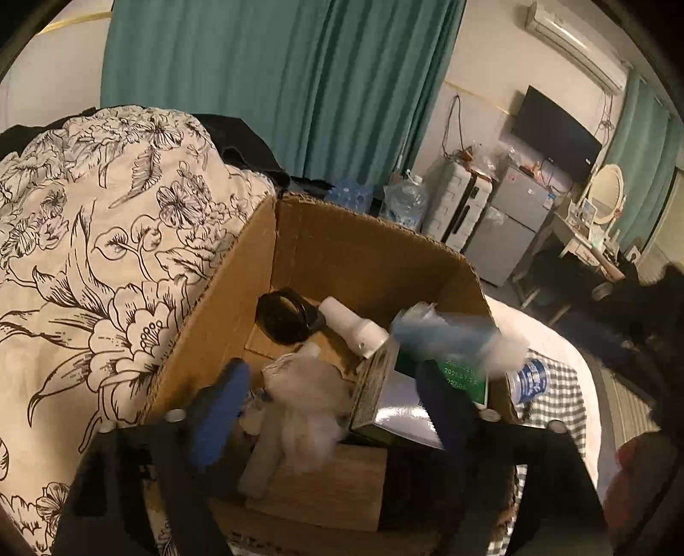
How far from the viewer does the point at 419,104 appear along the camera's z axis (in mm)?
1415

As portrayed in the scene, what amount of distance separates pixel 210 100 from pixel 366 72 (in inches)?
45.65

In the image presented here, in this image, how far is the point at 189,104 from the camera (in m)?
0.765

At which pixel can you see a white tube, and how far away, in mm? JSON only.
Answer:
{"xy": [355, 327], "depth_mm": 297}

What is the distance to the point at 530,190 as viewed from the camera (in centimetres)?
113.2

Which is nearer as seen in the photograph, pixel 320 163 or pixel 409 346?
pixel 409 346

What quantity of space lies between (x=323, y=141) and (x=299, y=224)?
189.3 centimetres

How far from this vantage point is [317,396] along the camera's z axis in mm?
184

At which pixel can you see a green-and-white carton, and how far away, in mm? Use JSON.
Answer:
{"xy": [398, 407], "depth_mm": 145}

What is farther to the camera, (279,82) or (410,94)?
(410,94)

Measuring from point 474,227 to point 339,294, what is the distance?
147.5 centimetres

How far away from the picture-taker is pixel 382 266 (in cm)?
28.6

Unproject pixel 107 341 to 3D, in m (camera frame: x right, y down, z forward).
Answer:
(-0.167, 0.037, 0.141)

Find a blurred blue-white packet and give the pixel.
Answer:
(449, 337)

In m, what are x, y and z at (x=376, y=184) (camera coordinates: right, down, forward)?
(0.348, -0.837, 1.887)

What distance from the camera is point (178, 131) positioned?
0.295 metres

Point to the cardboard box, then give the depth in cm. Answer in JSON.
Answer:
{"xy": [257, 255], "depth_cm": 24.0}

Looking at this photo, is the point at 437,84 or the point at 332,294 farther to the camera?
the point at 437,84

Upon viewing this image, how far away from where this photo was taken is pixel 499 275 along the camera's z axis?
1539 millimetres

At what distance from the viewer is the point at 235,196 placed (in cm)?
35.7

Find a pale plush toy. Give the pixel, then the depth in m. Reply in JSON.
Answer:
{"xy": [299, 407], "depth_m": 0.179}

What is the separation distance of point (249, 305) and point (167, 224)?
125 millimetres
